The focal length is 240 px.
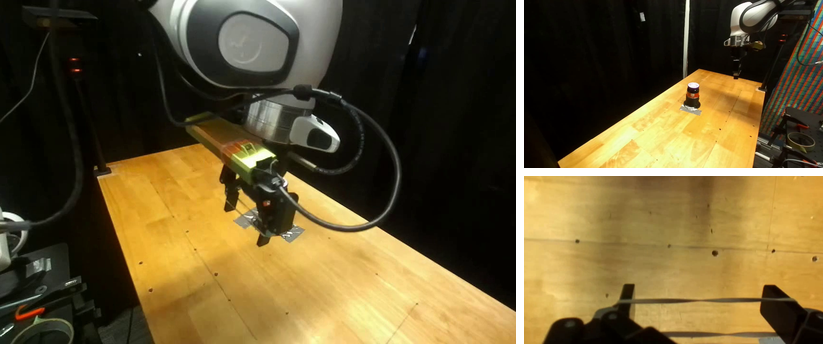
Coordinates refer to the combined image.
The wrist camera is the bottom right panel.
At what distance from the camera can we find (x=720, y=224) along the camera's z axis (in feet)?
1.144

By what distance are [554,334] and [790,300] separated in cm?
12.2

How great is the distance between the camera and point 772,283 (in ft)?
1.237

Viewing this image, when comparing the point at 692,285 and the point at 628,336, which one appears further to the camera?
the point at 692,285

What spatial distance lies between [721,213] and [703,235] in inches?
1.59

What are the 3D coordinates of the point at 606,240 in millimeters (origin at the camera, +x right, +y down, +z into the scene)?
(-93, -27, 324)

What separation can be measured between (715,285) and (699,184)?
5.81 inches

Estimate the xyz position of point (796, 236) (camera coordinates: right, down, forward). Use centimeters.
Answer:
(18.2, -3.6, 37.2)

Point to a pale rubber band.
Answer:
(695, 300)

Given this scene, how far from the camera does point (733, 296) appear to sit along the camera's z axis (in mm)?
369

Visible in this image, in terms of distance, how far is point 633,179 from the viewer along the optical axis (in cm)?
31.9

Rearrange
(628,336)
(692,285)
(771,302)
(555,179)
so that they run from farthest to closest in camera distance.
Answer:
(692,285) > (555,179) > (771,302) > (628,336)

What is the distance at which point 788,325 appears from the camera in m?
0.135

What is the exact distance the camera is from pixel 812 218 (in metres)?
0.372

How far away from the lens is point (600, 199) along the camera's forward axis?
0.315m

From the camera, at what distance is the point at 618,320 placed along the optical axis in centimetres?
11.0

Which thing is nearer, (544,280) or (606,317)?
(606,317)

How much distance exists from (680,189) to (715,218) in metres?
0.066
